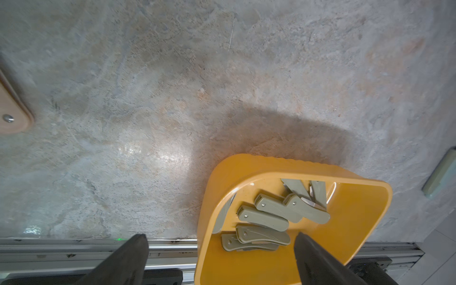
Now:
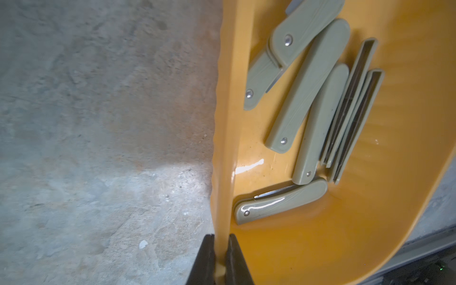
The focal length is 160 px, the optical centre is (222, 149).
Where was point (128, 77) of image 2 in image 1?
[330, 50]
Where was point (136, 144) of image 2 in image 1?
[307, 91]
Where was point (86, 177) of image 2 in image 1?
[273, 95]
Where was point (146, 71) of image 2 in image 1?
[338, 53]
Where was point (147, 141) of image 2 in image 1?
[312, 93]
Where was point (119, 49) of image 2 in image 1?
[337, 33]
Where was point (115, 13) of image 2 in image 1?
[349, 14]
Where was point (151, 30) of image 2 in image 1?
[355, 33]
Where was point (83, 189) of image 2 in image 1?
[267, 102]
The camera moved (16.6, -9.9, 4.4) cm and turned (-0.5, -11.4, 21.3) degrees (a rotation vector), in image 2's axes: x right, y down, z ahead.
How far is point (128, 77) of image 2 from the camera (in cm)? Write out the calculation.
Same point in image 1: (330, 50)
Lens distortion: small, but non-square pixels can throw off triangulation
Depth by eye: about 10.5 cm
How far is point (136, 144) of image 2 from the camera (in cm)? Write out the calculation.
Same point in image 1: (307, 91)
Lens distortion: small
With the camera's turn undone = (307, 91) rotated by (0.5, 11.4, -21.3) degrees = (320, 45)
Disparity in x = 320 - 136 = 184 px
Pixels from centre = 320 - 222 = 98 px
Depth = (focal length * move right - pixels from centre * move ahead) / disparity = (160 * 16.6 - 98 * 4.4) / 184 = (2656 - 431.2) / 184 = 2224.8 / 184 = 12.1 cm
